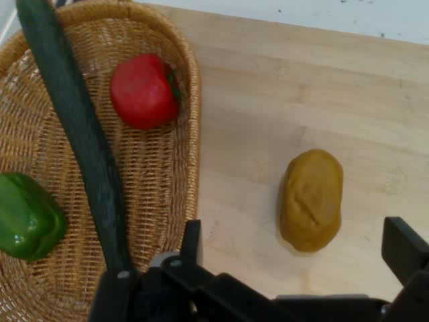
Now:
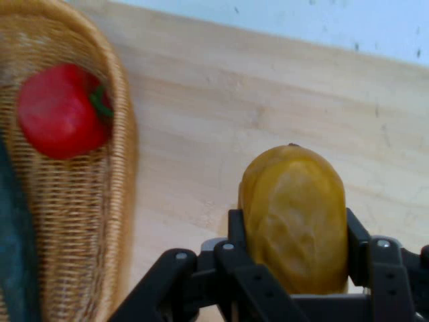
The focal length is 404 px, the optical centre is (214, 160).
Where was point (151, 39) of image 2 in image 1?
[208, 36]
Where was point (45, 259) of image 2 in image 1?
[129, 210]
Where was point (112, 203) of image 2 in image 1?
[190, 152]
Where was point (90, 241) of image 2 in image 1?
[164, 194]
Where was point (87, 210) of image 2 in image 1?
[160, 171]
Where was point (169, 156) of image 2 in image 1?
[226, 128]
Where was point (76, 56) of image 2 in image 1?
[150, 51]
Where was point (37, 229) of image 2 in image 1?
[122, 187]
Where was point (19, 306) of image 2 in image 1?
[113, 241]
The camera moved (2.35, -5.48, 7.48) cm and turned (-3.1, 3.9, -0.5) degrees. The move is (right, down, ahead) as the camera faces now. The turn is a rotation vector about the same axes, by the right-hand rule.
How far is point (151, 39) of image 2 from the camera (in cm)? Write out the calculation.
In image 1: (208, 36)
Lens distortion: small
Corrected for the turn = (208, 36) rotated by (3.1, -3.9, 0.5) degrees = (181, 11)
Parallax in x = 181 − 151 = 30 px
Pixels from centre = 181 − 214 = -33 px
Depth = (focal length × move right − pixels from centre × move ahead) / parallax = (404 × 2.35 − (-33) × 7.48) / 30 = (949.4 − (-246.84)) / 30 = 1196.24 / 30 = 39.9 cm
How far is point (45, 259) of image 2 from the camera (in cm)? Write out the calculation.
In image 1: (129, 210)
Lens distortion: small
Corrected for the turn = (129, 210) rotated by (3.1, -3.9, 0.5) degrees = (100, 188)
Parallax in y = 188 − 259 = -71 px
Pixels from centre = 188 − 160 = 28 px
Depth = (focal length × move down − pixels from centre × move ahead) / parallax = (404 × (-5.48) − 28 × 7.48) / (-71) = (-2213.92 − 209.44) / (-71) = -2423.36 / (-71) = 34.1 cm
